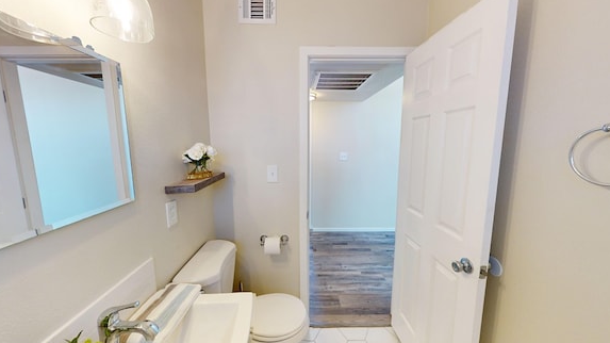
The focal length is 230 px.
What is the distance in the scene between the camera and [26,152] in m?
0.53

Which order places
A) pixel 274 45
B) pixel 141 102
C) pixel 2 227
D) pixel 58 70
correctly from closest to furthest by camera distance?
pixel 2 227 < pixel 58 70 < pixel 141 102 < pixel 274 45

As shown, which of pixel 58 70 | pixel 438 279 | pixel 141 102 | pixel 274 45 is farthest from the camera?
pixel 274 45

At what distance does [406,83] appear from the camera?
4.80 ft

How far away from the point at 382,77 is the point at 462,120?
1266 millimetres

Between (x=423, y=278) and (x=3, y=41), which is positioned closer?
(x=3, y=41)

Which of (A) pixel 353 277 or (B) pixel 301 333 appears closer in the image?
(B) pixel 301 333

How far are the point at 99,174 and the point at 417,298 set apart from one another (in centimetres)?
163

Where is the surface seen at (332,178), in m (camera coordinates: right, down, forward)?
(0.42, 0.10, 3.52)

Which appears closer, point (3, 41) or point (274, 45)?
point (3, 41)

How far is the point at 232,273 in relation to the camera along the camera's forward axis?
1.50 m

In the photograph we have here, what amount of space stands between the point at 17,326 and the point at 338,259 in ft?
8.61

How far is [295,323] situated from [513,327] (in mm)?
975

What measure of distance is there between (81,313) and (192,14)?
1.46 m

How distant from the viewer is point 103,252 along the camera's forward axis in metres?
0.75

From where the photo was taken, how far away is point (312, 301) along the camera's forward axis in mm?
2072

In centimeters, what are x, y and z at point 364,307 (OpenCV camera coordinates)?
(51, 115, 200)

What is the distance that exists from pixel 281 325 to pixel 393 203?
2.78m

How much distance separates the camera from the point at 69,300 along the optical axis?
650 millimetres

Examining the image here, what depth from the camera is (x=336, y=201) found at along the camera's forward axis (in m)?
3.60

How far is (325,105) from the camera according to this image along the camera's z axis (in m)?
3.34

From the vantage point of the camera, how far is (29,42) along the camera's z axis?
0.54 metres

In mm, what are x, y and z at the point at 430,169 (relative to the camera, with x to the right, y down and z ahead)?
(653, -10, 1215)
